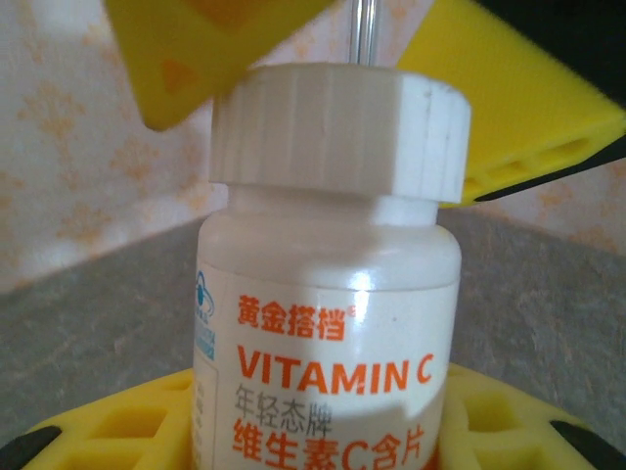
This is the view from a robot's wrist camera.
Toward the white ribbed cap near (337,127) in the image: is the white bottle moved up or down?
up
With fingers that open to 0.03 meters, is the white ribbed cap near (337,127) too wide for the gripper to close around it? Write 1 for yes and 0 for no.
0
